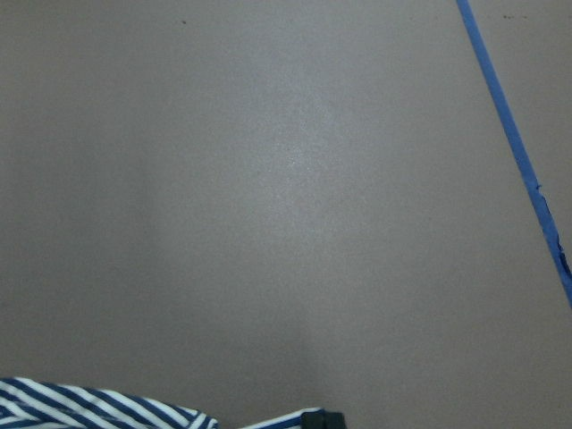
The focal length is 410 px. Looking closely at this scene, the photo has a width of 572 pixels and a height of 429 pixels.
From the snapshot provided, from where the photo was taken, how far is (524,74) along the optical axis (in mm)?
308

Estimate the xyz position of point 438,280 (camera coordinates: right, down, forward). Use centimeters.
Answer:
(8.7, 3.9, 23.9)

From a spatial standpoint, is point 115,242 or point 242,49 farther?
point 242,49

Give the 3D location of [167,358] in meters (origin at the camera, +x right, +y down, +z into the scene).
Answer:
(-0.060, 0.073, 0.207)

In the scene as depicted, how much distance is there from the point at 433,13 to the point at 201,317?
285 millimetres

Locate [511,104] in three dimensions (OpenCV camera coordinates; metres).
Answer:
(0.161, -0.078, 0.296)

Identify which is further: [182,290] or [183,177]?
[183,177]

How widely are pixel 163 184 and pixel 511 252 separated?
0.213 m

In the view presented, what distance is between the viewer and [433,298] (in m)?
0.234

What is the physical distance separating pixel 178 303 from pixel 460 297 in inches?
6.21

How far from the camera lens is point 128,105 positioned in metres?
0.260

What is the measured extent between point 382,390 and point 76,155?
216 millimetres

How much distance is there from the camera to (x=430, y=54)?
306mm

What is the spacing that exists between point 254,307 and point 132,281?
0.066 m

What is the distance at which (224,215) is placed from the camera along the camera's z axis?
0.786 feet

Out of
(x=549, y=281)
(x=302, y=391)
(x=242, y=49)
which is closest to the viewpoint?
(x=302, y=391)

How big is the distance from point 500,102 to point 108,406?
12.12 inches

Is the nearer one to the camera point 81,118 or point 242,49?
point 81,118

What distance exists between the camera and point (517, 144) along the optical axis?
283 mm

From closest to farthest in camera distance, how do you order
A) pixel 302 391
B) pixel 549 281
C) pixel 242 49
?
pixel 302 391 → pixel 549 281 → pixel 242 49

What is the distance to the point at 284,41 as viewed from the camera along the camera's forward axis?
0.968 ft

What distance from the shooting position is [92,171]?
9.49 inches

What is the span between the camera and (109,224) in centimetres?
23.0
